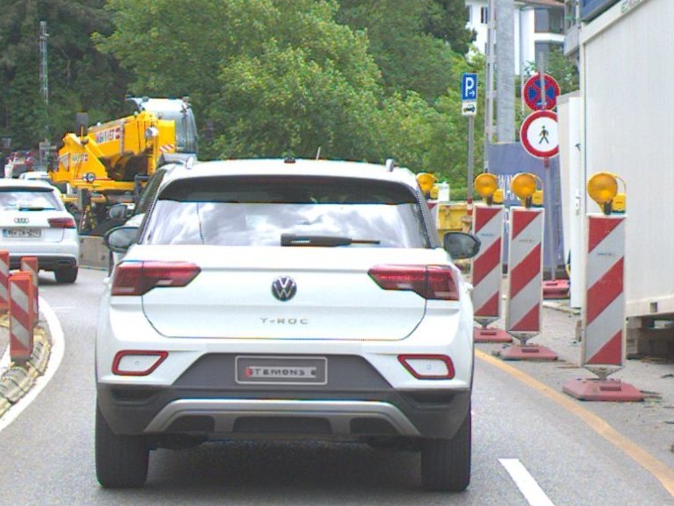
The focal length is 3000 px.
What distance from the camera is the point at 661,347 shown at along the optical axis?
25177 mm

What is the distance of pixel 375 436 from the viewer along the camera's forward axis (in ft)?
43.1

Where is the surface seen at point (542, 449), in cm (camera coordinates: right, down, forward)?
(115, 109, 1675)

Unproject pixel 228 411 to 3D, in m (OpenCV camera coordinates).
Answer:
(-0.47, 0.68, 13.03)

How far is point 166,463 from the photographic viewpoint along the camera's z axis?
1376 cm

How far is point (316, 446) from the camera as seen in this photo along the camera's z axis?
43.2ft

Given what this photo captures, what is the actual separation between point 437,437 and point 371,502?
2.71ft

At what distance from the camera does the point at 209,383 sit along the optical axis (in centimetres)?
1312

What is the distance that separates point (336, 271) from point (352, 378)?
18.7 inches

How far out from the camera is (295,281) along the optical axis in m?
13.1

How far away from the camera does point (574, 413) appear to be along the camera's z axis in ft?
63.6

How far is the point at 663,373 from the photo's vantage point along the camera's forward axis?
23.5m

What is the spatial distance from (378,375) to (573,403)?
7.29m

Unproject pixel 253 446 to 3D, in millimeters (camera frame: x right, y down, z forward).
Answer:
(-364, 840, 13178)

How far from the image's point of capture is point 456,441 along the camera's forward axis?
13.1 metres
